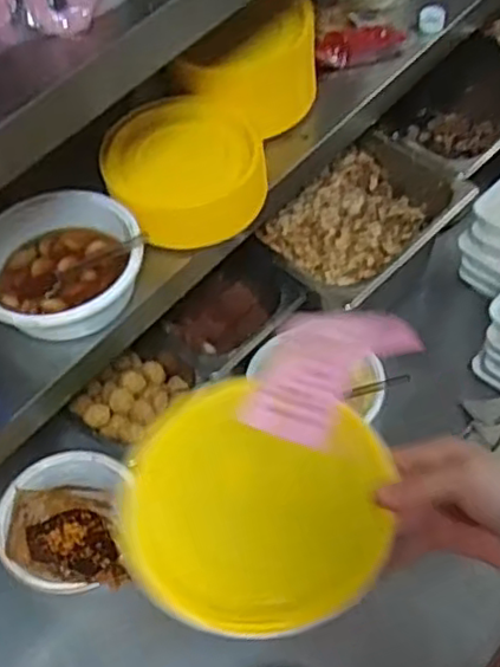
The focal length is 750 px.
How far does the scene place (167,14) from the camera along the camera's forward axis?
2.190 feet

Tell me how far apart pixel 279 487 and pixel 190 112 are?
54.4cm

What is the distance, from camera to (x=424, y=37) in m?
1.02

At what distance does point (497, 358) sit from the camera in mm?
925

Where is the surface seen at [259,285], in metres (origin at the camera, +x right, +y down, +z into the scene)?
(0.014, -0.056, 1.026)

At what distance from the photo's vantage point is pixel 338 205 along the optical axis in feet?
3.52

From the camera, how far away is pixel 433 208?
3.442 feet

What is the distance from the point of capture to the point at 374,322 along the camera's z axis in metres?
0.52

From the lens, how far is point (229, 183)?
0.83 m

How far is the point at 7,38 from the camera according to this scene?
0.66m

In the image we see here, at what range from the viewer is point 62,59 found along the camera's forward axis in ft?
2.06

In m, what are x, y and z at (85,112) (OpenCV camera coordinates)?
(-0.129, -0.168, 0.643)

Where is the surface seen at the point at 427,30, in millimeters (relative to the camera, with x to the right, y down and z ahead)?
(231, -378, 1045)

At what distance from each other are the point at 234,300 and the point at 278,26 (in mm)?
319
